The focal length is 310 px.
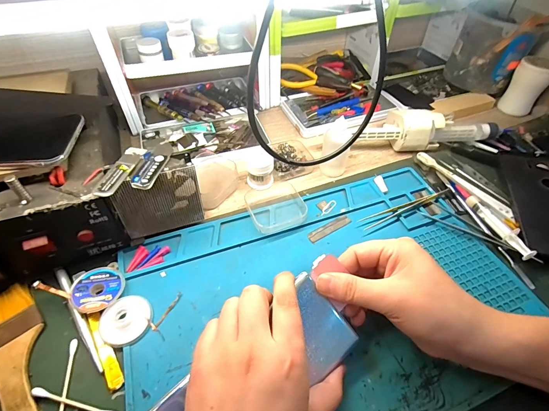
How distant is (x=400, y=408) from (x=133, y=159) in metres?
0.312

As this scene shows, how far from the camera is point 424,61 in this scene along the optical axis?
634 millimetres

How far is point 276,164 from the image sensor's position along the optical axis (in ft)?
1.364

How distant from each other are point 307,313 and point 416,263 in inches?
3.81

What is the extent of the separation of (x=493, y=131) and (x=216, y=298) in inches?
17.08

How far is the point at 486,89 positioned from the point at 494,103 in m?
0.030

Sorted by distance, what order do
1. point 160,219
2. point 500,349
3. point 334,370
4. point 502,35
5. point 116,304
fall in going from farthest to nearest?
point 502,35 → point 160,219 → point 116,304 → point 334,370 → point 500,349

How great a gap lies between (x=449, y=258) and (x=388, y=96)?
312 mm

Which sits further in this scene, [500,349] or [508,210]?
[508,210]

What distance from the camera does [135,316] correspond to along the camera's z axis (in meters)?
0.278

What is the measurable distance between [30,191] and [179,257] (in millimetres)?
139

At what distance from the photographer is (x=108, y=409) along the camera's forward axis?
0.239 m

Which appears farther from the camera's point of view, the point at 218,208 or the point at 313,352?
the point at 218,208

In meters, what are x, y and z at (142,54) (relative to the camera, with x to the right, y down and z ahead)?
(-0.176, -0.202, 0.409)

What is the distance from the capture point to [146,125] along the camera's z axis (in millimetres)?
458

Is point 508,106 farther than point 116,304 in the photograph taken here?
Yes

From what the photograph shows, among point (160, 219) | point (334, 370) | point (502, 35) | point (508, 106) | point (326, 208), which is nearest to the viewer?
point (334, 370)

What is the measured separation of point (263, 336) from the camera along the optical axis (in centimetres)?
20.5

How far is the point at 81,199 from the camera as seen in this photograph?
26.3cm

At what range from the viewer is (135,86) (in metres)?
0.502

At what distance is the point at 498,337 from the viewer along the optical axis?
20.5 cm

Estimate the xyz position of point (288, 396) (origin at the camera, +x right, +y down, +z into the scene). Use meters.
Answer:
(0.008, 0.113, 0.184)

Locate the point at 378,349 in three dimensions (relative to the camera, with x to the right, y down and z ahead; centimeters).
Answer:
(9.1, 12.5, 26.7)
